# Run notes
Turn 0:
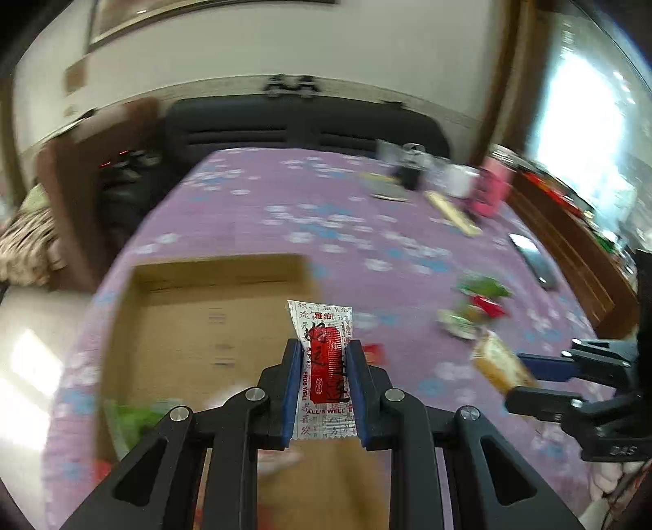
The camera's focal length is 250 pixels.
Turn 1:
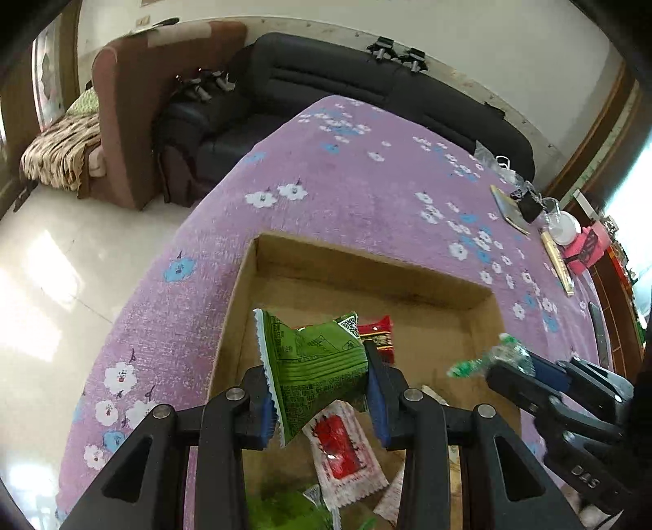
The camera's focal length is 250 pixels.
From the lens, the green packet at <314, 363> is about 93 mm away.
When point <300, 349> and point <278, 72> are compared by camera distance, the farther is point <278, 72>.
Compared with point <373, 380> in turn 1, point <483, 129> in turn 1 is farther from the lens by 898 mm.
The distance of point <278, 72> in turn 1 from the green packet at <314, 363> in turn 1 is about 1457 mm.
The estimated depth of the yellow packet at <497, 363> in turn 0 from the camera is 122 mm.
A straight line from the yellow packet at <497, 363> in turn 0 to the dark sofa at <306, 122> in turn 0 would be 1440 mm long.
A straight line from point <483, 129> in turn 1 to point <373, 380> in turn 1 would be 1538 mm long.
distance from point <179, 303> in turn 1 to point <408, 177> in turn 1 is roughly 318 mm
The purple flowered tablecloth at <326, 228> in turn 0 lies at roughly 369 mm from the camera.
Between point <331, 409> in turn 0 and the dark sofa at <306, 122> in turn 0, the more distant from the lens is the dark sofa at <306, 122> in turn 0.
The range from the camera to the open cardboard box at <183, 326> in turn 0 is 220 mm.
